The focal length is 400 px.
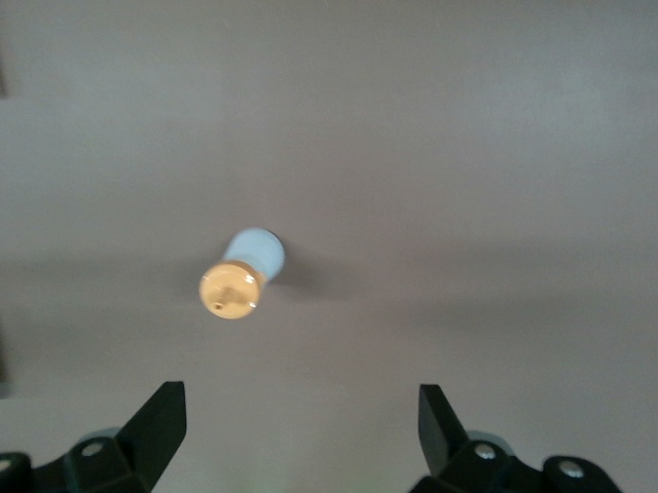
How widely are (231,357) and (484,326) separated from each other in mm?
351

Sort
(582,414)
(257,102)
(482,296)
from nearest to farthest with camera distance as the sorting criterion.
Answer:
(257,102) → (482,296) → (582,414)

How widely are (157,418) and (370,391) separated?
0.476 m

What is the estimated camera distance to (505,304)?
0.535 m

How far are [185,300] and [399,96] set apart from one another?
0.381 m

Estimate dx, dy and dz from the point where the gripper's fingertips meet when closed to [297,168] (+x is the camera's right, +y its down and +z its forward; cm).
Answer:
(-3.1, -15.9, 33.3)

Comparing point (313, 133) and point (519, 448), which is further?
point (519, 448)

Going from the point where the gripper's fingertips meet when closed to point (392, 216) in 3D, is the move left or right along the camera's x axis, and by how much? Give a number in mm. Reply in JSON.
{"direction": "right", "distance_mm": 88}

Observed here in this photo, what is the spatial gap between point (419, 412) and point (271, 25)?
1.509ft

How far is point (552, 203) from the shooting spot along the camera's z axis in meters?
0.505

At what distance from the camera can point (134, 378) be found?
560 millimetres

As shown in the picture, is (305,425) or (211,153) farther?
(305,425)

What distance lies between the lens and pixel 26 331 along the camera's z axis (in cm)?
54.5

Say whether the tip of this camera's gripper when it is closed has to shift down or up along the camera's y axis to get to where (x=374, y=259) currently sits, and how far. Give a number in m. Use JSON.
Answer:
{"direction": "up", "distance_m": 0.045}

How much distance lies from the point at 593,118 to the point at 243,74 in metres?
0.429

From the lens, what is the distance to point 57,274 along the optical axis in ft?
1.731

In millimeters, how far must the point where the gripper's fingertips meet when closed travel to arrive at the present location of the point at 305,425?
459

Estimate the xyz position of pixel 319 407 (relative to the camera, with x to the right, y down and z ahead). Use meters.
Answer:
(-0.018, 0.228, 0.569)

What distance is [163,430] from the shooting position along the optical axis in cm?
13.1

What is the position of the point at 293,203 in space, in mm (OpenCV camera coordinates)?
(-48, -57, 506)

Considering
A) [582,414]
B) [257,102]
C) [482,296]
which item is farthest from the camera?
[582,414]

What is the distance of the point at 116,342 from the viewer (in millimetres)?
548

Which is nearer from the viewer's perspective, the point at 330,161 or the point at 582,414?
the point at 330,161

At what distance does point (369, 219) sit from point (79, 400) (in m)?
0.489

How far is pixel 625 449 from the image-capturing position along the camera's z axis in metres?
0.585

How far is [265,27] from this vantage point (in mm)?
461

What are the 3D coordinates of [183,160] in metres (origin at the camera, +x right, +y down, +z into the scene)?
(-0.184, -0.109, 0.495)
